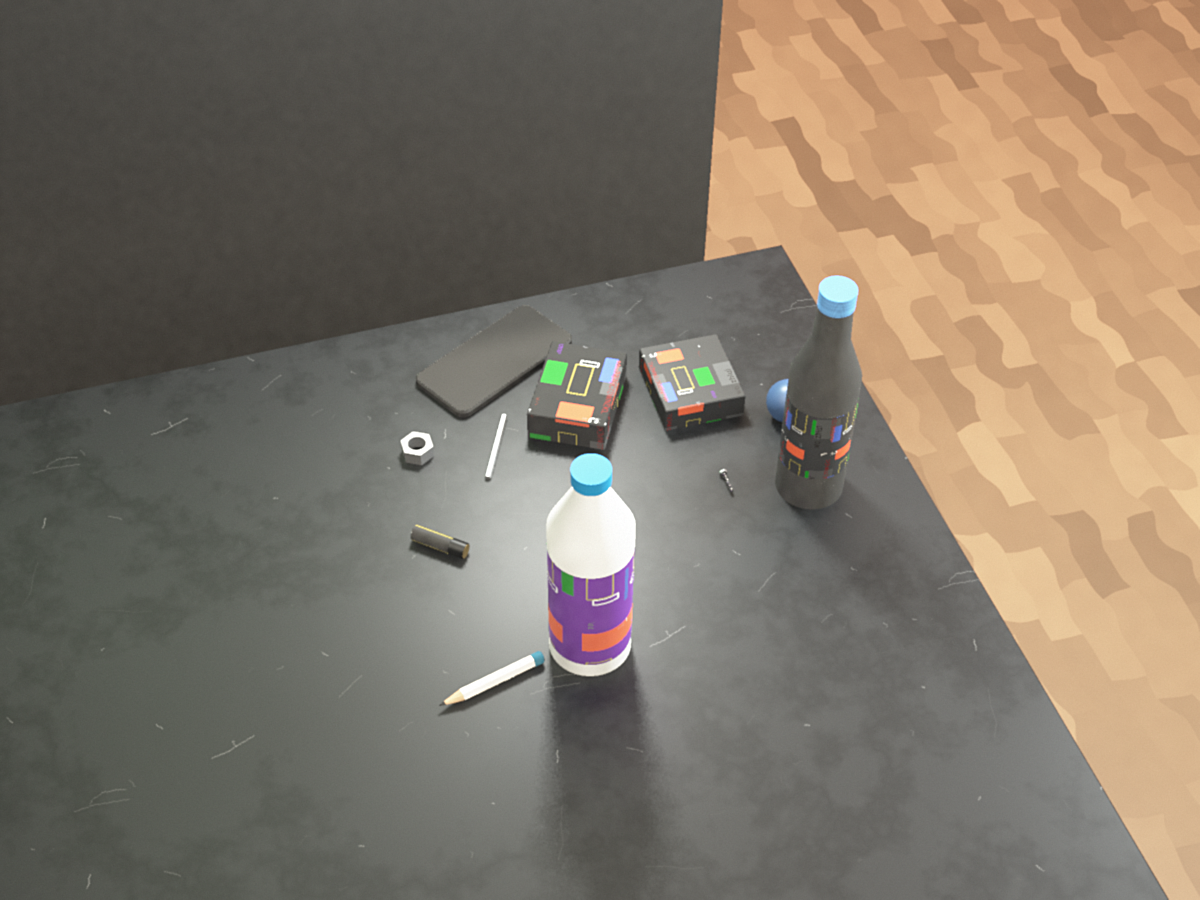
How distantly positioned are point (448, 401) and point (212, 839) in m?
0.469

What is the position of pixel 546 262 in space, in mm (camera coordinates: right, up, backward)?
(-61, 215, -1936)

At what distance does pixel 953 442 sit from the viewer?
268.8 centimetres

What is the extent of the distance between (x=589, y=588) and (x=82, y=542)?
46.7 cm

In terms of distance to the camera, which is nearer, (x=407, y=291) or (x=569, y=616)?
(x=569, y=616)

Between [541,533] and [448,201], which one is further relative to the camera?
[448,201]

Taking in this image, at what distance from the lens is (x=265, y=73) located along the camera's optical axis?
164.4cm

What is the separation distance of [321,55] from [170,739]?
70.2 cm

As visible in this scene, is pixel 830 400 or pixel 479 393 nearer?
pixel 830 400

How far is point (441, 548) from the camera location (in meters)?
1.427

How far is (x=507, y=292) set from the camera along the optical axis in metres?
1.951

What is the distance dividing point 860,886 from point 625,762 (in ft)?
0.654

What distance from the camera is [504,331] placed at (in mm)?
1607

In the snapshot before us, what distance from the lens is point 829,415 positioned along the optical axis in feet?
4.539

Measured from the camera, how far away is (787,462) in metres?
1.445

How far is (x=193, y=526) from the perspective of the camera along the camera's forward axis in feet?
4.763

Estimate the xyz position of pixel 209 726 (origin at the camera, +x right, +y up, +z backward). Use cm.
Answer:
(-30.5, -21.6, -131.5)
